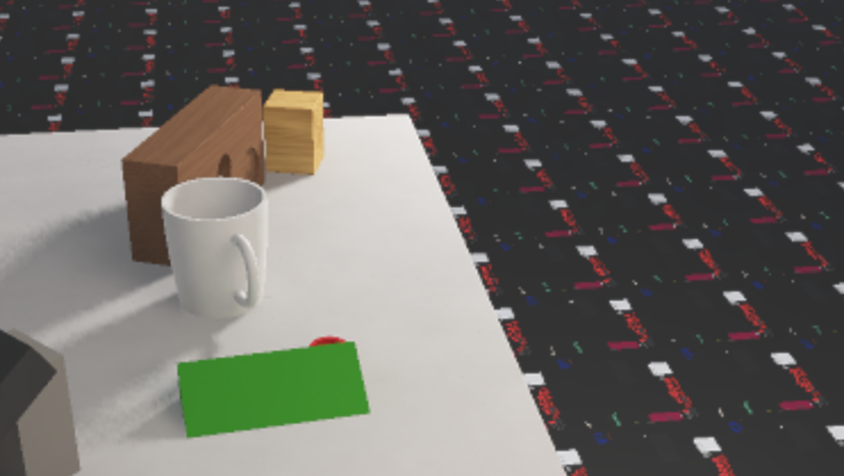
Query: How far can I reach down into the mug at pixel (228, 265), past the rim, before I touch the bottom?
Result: approx. 95 millimetres
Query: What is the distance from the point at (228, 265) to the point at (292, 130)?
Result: approx. 326 millimetres
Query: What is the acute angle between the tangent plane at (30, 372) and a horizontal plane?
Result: approx. 89 deg
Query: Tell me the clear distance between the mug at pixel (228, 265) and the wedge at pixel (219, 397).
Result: approx. 77 millimetres
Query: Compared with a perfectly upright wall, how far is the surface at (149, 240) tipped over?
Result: approx. 0 deg
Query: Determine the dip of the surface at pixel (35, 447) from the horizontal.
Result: approx. 89 deg
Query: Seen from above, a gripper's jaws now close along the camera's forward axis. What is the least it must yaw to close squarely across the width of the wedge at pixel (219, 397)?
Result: approx. 15 deg
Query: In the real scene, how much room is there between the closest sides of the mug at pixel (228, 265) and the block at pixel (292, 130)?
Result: approx. 241 millimetres
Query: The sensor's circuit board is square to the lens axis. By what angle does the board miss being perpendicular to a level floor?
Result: approx. 27 deg
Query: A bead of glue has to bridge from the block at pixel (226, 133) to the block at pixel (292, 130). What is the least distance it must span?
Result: approx. 27 millimetres
